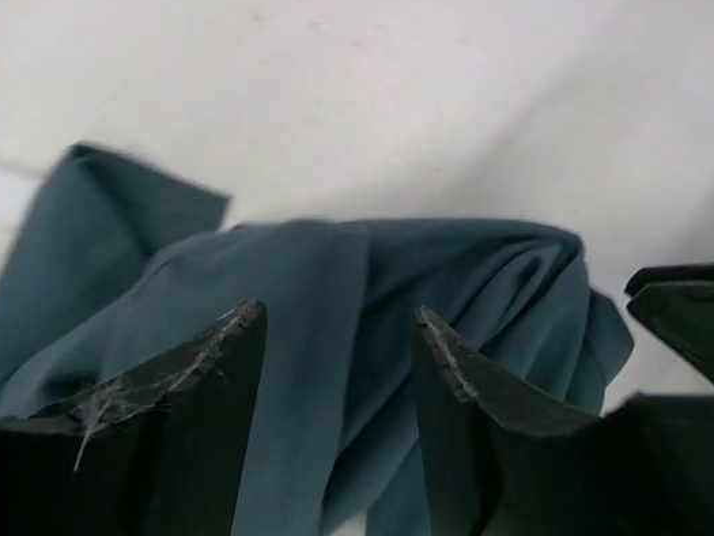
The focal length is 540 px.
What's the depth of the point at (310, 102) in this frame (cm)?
Maybe 33.1 cm.
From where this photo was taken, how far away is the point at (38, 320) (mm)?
253 mm, roughly.
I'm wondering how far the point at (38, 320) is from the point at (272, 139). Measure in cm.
Roughly 16.0 cm.
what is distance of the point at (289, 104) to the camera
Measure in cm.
32.9 cm.
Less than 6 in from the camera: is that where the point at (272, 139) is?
no
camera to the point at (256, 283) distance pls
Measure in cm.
Close to 21.7 cm.
